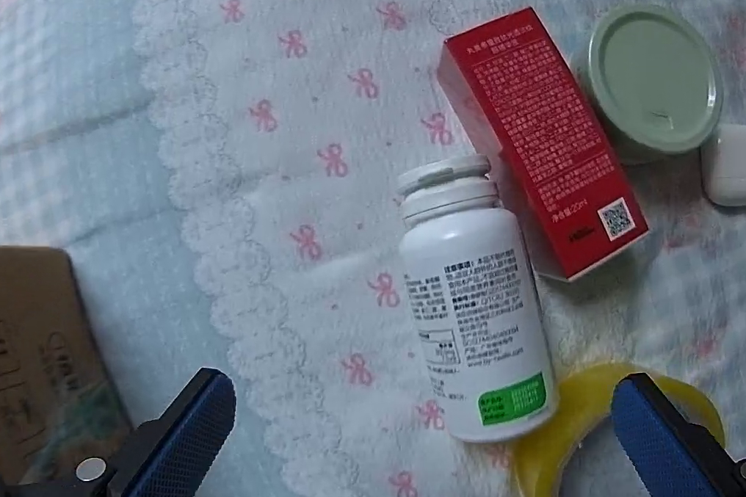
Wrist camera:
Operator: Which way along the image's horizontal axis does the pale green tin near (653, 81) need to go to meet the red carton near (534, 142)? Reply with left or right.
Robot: Left
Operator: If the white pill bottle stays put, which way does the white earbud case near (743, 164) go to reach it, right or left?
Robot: Left
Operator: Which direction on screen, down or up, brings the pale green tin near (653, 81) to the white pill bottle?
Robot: Down
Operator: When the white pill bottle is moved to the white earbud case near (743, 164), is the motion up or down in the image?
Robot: Up
